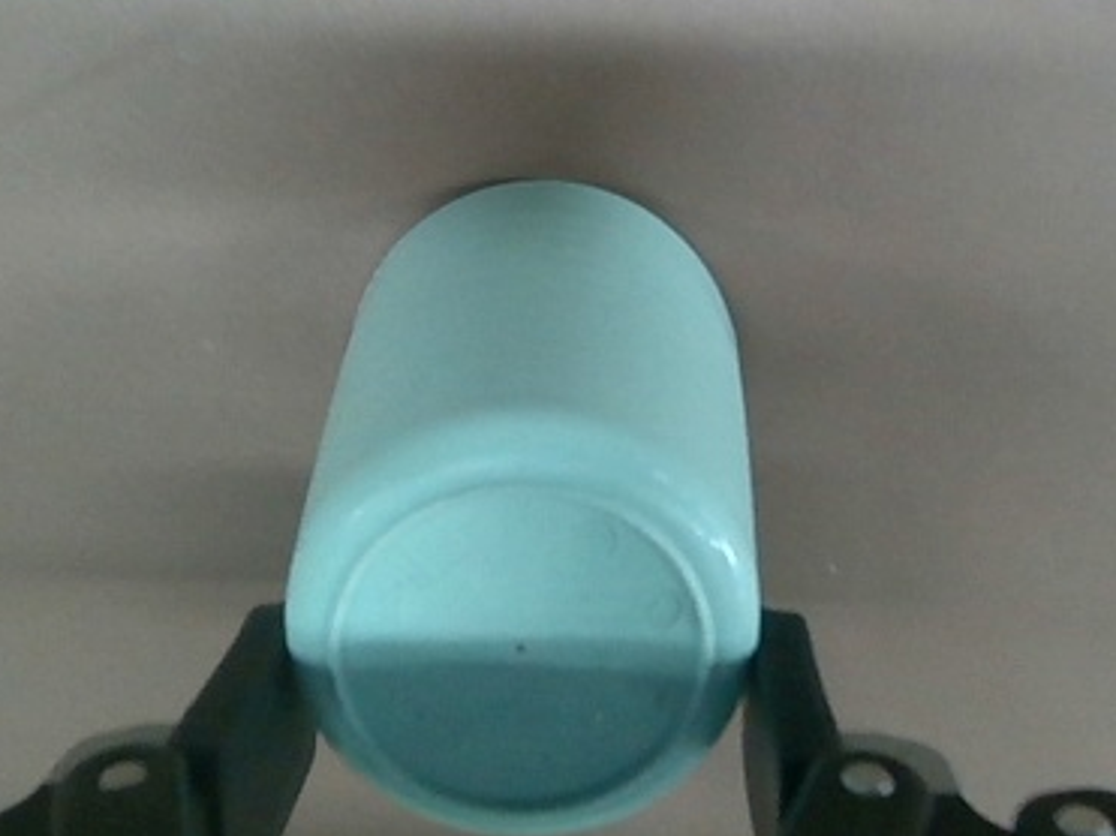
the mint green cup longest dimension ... 4 in
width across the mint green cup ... 2 in
